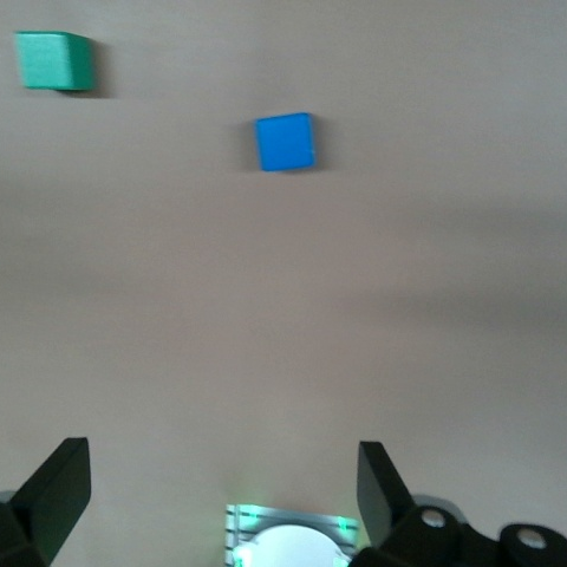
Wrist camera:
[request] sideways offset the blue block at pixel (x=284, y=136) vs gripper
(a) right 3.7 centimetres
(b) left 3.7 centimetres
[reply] (a) right 3.7 centimetres
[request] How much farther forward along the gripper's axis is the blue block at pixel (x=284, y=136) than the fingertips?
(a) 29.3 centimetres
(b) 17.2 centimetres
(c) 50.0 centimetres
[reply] (a) 29.3 centimetres
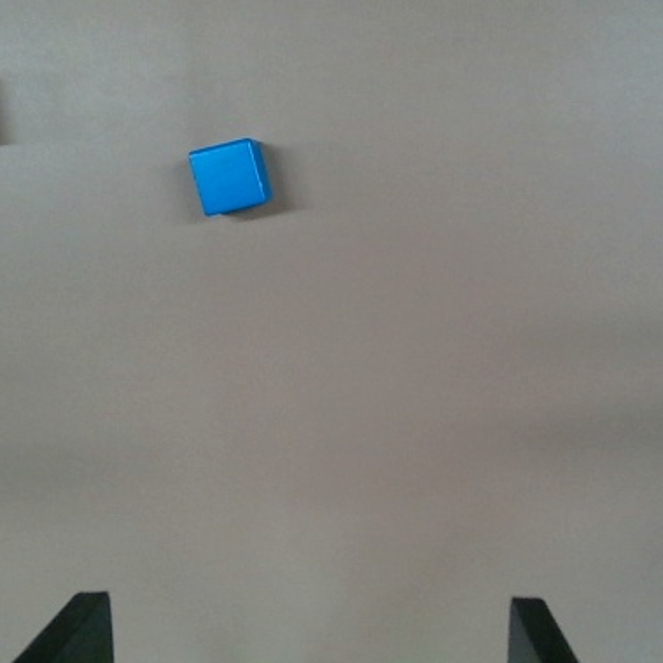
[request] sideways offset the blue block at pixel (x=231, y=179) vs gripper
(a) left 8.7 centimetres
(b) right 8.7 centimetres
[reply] (a) left 8.7 centimetres
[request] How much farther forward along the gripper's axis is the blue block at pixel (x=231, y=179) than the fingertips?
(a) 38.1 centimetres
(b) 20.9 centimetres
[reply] (a) 38.1 centimetres
